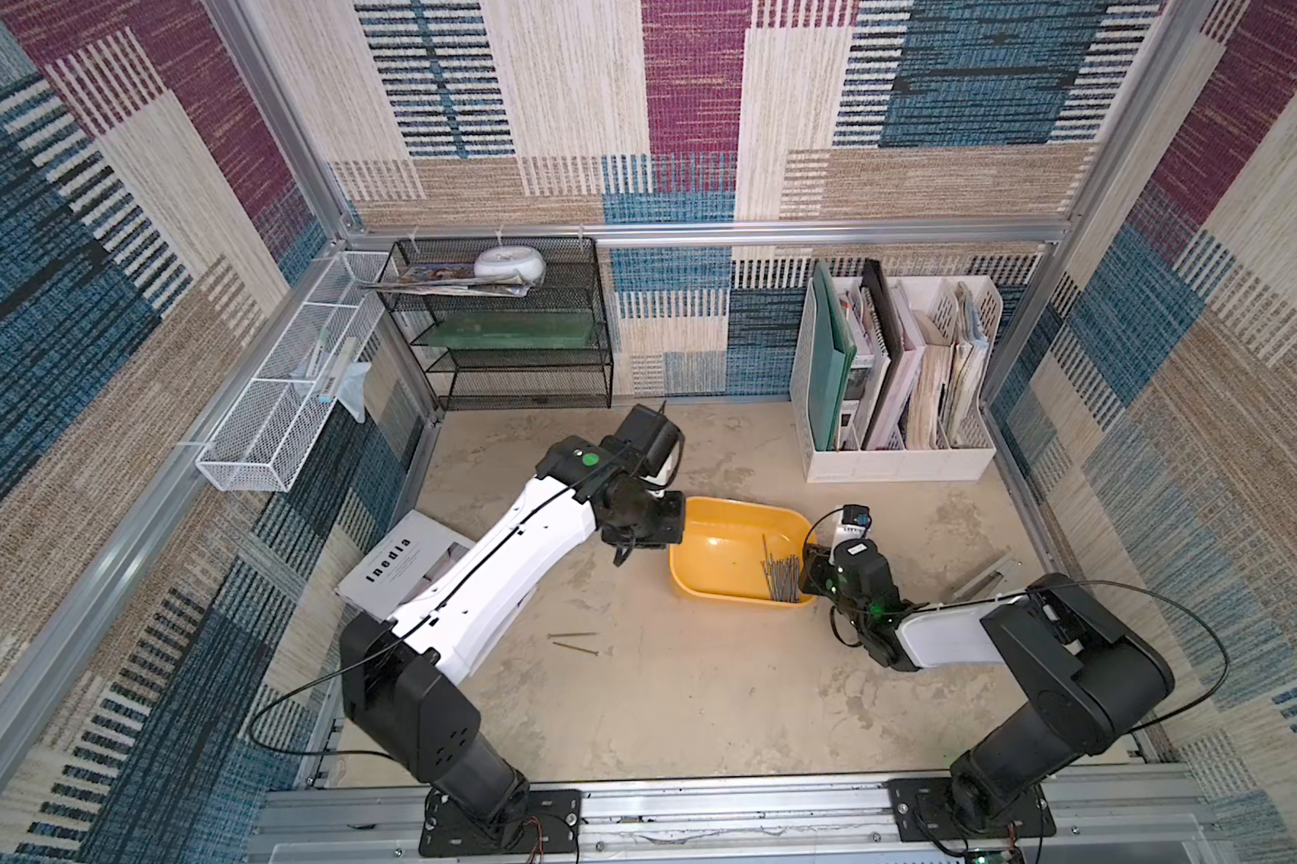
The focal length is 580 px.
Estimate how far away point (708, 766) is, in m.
0.794
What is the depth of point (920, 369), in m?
0.982
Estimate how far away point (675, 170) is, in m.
0.890
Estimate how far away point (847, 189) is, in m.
0.925
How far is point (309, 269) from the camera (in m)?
0.875
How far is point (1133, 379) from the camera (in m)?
0.855
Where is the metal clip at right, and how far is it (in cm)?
(1004, 576), 94.4 cm
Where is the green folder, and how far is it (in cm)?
(834, 347), 86.3 cm
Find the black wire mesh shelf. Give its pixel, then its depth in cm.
(492, 323), 107.7 cm
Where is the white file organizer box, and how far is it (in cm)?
(892, 377), 90.5 cm
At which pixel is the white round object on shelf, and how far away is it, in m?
(510, 261), 0.901 m
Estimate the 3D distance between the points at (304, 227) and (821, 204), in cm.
80.2
